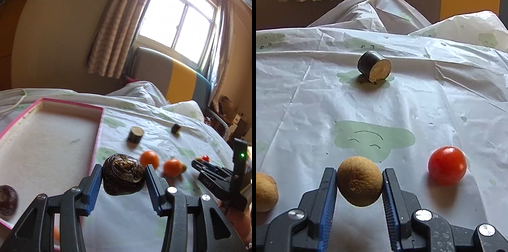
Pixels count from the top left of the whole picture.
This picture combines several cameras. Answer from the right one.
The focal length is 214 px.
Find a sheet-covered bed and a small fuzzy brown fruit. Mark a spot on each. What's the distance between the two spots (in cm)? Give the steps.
Sheet-covered bed: at (464, 91), depth ≈ 24.6 cm
Small fuzzy brown fruit: at (360, 181), depth ≈ 10.7 cm
Offset in the image plane ≈ 14.9 cm
Depth offset = 24.6 - 10.7 = 13.9 cm
Total distance = sqrt(offset in the image plane^2 + depth offset^2) = sqrt(14.9^2 + 13.9^2) = 20.4 cm
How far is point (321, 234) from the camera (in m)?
0.07
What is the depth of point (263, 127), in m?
0.18
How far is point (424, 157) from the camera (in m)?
0.16
